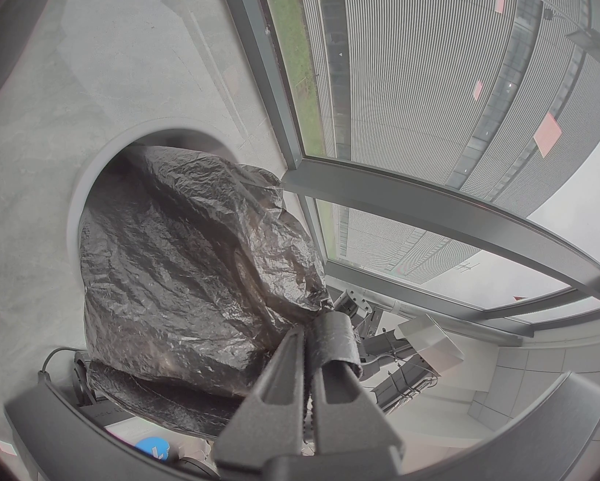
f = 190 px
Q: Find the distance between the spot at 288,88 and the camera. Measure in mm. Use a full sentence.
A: The estimated depth of the spot at 288,88 from the camera is 510 mm.
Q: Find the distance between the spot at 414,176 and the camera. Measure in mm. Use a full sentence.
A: The estimated depth of the spot at 414,176 from the camera is 636 mm.
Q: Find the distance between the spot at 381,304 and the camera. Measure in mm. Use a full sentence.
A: The estimated depth of the spot at 381,304 from the camera is 2114 mm.
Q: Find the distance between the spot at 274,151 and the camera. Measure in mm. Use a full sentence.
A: The estimated depth of the spot at 274,151 from the camera is 666 mm.
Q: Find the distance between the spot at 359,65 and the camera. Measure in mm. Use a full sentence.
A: The estimated depth of the spot at 359,65 from the camera is 371 mm.
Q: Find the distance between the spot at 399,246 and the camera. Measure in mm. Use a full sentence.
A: The estimated depth of the spot at 399,246 from the camera is 1203 mm.
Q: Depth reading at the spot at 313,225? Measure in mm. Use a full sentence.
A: Along the camera's viewing axis, the spot at 313,225 is 1241 mm out.
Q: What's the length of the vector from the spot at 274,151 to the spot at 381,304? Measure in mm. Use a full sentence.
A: A straight line from the spot at 274,151 to the spot at 381,304 would be 2118 mm long.
